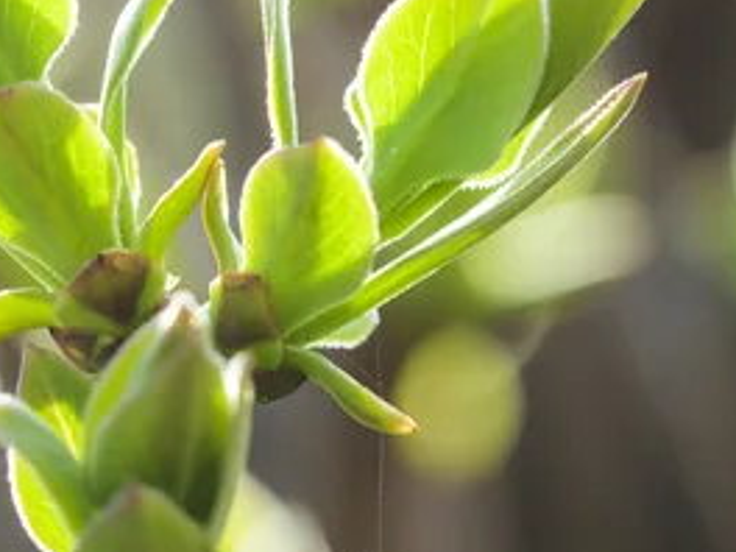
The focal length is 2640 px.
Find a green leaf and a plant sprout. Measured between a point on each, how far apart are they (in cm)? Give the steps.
Green leaf: pixel (480, 213), depth ~ 16.4 cm
Plant sprout: pixel (112, 249), depth ~ 17.1 cm
Gap in the image plane ~ 2.3 cm
Depth gap = 17.1 - 16.4 = 0.7 cm
Total distance = sqrt(gap in the image plane**2 + depth gap**2) = sqrt(2.3**2 + 0.7**2) = 2.4 cm
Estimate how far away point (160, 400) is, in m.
0.15
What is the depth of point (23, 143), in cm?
16.5
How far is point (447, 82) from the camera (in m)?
0.17
